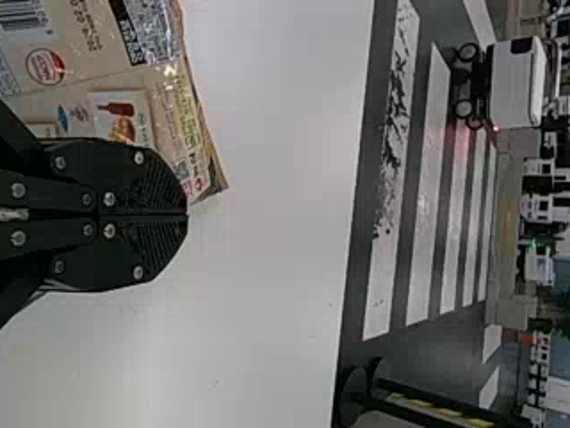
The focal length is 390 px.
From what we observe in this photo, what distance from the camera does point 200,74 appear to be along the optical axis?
0.304 m

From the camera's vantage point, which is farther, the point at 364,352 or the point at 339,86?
the point at 364,352

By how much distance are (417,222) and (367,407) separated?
1440 millimetres

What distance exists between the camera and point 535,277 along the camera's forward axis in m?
7.567

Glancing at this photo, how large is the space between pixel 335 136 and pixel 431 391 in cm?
383.1

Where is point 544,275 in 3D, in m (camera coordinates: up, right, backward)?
(-1.286, 5.418, -7.736)

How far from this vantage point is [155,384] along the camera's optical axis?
286 millimetres

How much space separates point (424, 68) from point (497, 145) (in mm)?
3516

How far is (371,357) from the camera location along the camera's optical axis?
2.408 meters

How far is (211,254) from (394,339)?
2.676 m

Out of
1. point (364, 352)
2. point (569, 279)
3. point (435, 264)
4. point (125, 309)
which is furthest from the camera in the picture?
point (569, 279)

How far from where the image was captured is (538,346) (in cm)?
1191.6

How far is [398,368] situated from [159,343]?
113.67 inches

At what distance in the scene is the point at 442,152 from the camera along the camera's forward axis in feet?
11.085

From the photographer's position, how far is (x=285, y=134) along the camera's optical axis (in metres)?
0.391

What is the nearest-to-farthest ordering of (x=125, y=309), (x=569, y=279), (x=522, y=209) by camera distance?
(x=125, y=309)
(x=522, y=209)
(x=569, y=279)

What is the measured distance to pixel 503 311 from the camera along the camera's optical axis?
219.90 inches

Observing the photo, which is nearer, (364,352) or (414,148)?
(364,352)

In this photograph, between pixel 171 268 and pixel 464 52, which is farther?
pixel 464 52

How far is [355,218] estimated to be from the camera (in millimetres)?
2122

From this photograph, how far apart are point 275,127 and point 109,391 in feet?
0.837

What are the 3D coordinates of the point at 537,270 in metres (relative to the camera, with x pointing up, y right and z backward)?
(-1.152, 5.171, -7.603)

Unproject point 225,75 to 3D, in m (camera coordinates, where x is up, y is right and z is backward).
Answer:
(0.115, -0.049, -0.324)
